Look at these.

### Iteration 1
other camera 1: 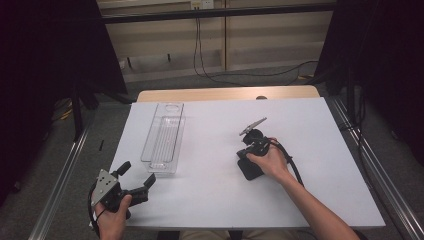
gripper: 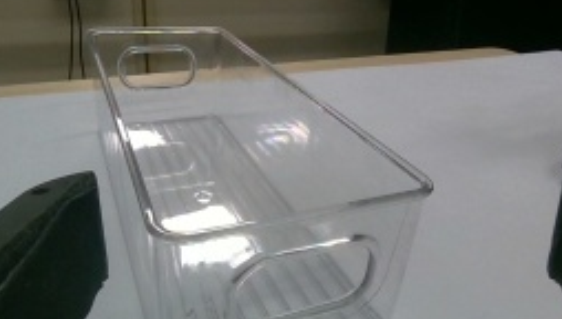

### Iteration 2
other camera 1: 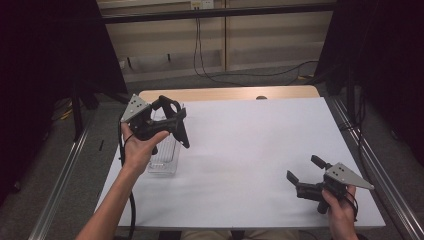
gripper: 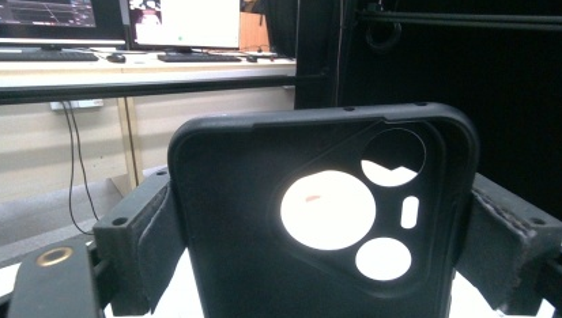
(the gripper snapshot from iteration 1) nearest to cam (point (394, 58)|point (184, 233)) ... point (184, 233)
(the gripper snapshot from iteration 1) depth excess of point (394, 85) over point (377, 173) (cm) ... 31.5
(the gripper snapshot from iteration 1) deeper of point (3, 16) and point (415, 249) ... point (3, 16)
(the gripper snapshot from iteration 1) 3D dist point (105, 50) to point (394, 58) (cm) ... 45.8
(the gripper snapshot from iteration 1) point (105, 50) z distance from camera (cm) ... 33.2
